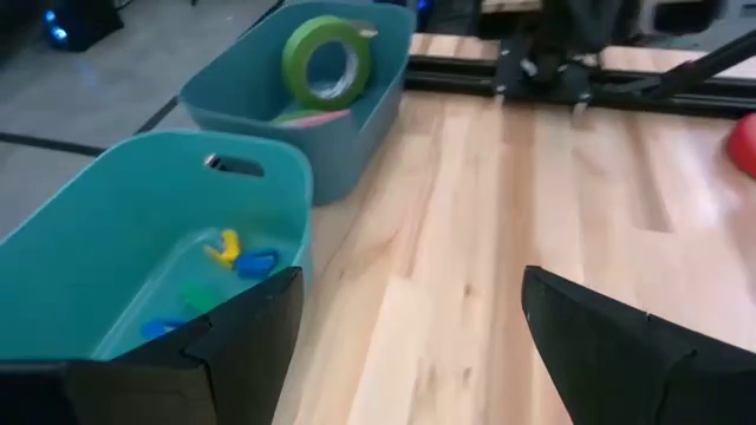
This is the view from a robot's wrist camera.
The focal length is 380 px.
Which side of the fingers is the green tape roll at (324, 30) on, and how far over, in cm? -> 8.0 cm to the left
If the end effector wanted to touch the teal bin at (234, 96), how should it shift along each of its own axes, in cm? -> 18.4 cm to the left, then 3.5 cm up, then 37.3 cm forward
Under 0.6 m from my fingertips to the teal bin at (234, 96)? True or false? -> True
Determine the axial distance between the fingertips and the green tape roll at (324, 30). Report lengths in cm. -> 41.4 cm
